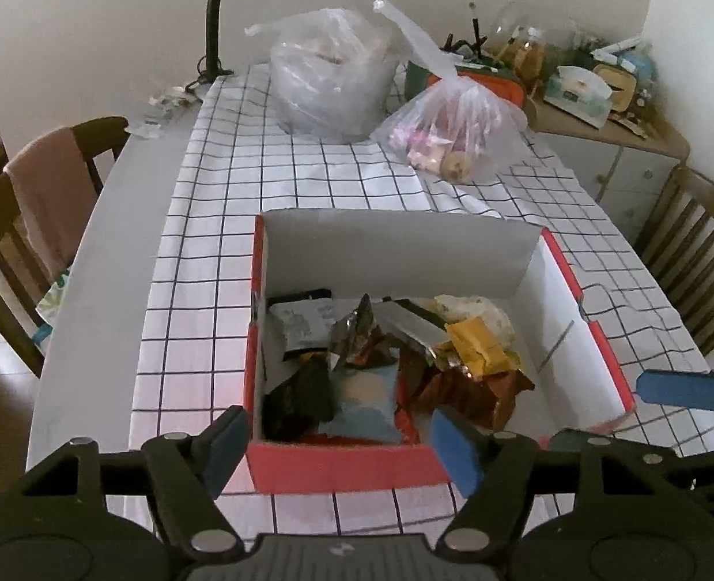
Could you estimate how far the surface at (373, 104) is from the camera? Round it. 64 cm
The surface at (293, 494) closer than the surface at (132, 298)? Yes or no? yes
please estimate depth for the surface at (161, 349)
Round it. 37 cm
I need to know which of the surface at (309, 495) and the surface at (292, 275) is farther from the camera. the surface at (292, 275)
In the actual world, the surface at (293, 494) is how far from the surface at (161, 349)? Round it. 19 cm
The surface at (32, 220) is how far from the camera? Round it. 58 cm
